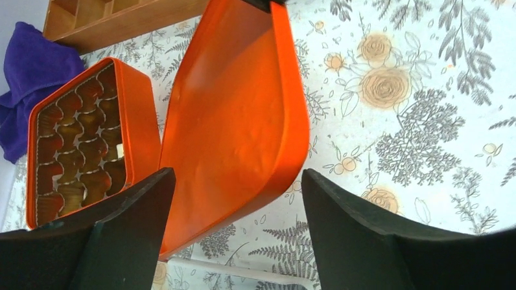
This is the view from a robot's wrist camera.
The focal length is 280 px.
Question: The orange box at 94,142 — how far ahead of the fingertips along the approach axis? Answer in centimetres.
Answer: 14.1 centimetres

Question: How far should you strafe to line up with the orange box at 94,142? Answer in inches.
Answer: Left 7.4 inches

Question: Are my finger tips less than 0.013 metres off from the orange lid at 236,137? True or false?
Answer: False

